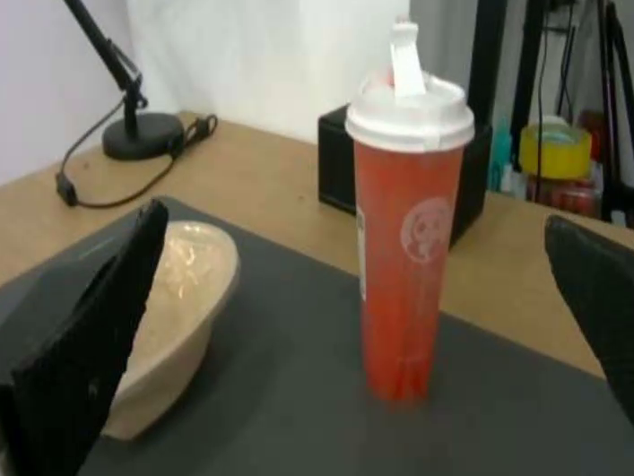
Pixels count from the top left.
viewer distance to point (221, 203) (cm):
64
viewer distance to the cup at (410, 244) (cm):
30
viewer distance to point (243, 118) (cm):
90
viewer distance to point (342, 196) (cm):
61
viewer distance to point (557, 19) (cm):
145
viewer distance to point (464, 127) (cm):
28
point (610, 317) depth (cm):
9
